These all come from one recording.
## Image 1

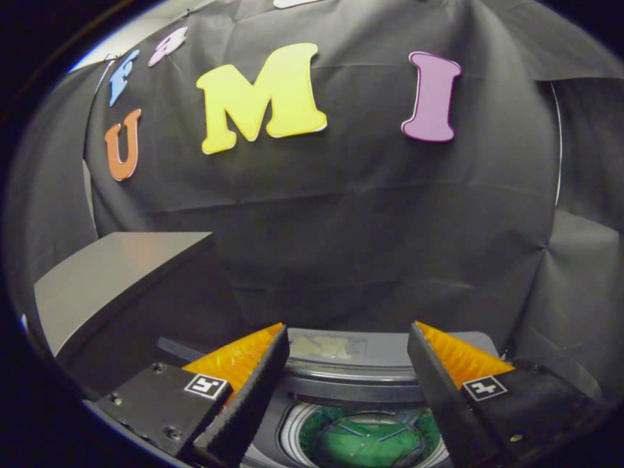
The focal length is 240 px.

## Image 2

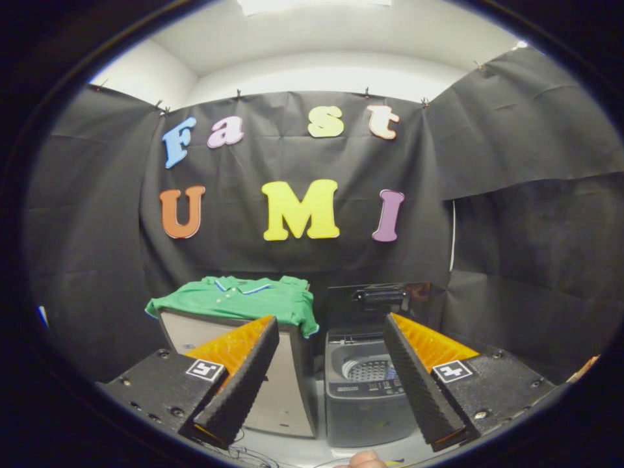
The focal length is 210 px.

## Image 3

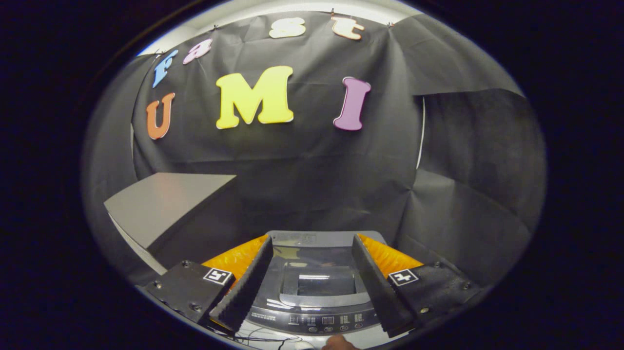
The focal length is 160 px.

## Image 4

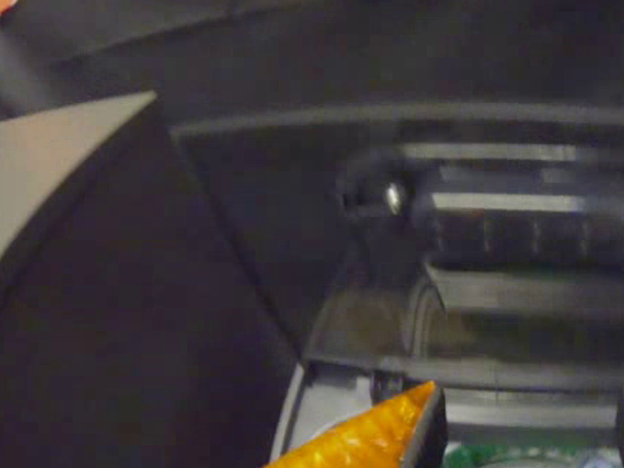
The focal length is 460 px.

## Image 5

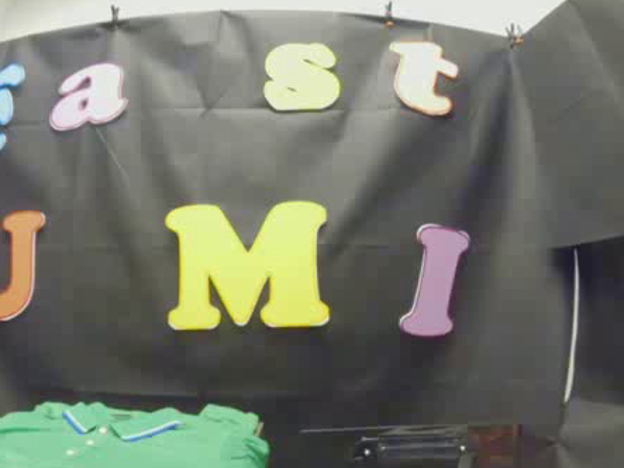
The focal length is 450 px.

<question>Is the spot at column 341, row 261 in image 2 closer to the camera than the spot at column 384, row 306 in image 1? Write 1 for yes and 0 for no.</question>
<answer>0</answer>
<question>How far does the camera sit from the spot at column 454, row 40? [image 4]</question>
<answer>48.0 centimeters</answer>
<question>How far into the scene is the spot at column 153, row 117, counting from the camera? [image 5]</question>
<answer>102.0 centimeters</answer>
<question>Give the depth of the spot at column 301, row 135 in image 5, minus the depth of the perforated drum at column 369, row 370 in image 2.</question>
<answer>54.8 centimeters</answer>
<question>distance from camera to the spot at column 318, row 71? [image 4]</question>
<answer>57.2 centimeters</answer>
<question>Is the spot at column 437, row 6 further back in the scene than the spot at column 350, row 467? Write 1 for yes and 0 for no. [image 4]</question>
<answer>1</answer>
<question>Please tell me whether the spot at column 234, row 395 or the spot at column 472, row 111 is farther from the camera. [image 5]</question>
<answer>the spot at column 472, row 111</answer>
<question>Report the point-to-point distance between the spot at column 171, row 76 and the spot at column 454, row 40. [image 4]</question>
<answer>44.0 centimeters</answer>
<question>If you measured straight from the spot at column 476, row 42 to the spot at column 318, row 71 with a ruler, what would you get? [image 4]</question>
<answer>20.7 centimeters</answer>
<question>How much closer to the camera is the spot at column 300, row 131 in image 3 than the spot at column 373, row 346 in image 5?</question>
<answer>34.0 centimeters</answer>
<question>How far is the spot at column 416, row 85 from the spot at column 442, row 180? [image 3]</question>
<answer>51.0 centimeters</answer>
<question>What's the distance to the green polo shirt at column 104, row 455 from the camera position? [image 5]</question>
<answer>40.7 centimeters</answer>
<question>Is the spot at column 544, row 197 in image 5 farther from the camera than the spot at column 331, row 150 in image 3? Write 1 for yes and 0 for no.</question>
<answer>1</answer>
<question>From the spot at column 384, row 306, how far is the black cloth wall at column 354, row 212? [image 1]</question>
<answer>36.1 centimeters</answer>
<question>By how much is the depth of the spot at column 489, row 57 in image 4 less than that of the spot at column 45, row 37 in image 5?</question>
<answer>55.9 centimeters</answer>
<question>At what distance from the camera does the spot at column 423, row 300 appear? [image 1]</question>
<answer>64.9 centimeters</answer>
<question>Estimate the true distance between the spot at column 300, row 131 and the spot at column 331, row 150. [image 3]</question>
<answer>17.1 centimeters</answer>
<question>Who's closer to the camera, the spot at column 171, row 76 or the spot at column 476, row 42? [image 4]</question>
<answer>the spot at column 476, row 42</answer>
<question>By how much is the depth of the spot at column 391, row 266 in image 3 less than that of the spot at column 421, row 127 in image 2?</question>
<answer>86.5 centimeters</answer>
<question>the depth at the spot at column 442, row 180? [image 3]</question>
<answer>48.0 centimeters</answer>
